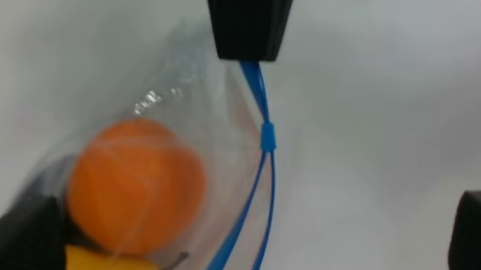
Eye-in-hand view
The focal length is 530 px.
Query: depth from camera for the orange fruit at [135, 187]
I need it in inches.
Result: Around 12 inches.
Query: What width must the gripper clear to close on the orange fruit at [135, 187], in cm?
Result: I'd estimate 8 centimetres.
